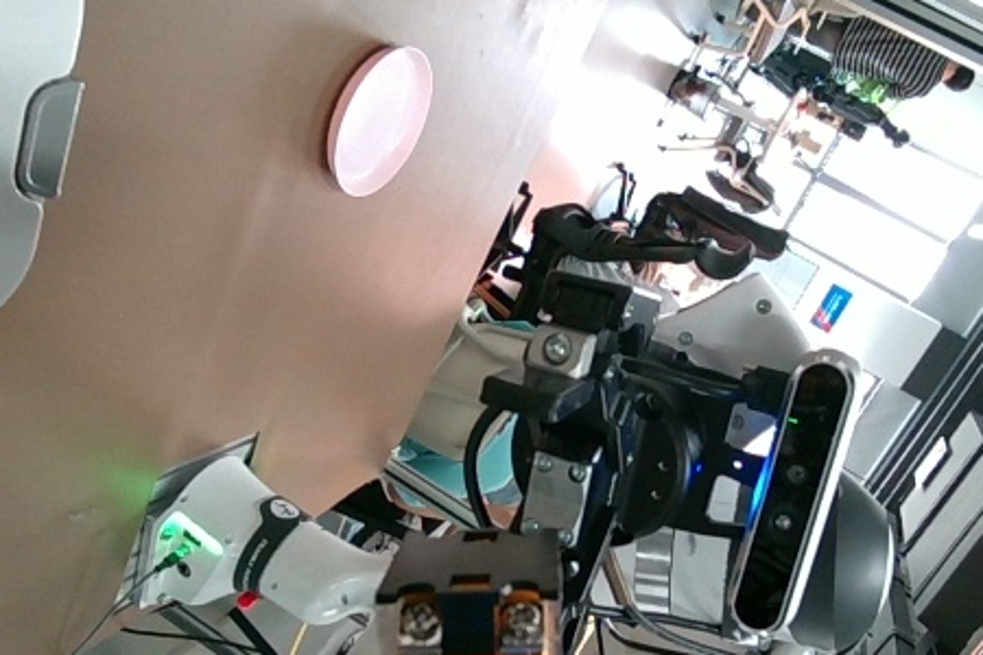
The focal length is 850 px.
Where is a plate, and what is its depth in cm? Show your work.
Position in the image: (383, 108)
Opposite edges: (351, 192), (405, 47)
Apparent size = √((405 - 351)² + (192 - 47)²) = 155 px
Real size ≈ 17.9 cm
Distance = focal length · real size / apparent size = 850 · 17.9 / 155 = 98.2 cm
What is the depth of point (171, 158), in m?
0.738
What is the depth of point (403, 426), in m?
1.749
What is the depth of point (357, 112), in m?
0.944
